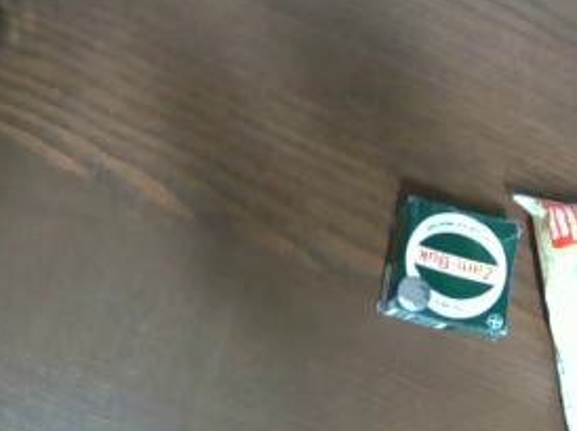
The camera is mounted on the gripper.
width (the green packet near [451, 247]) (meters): 0.066
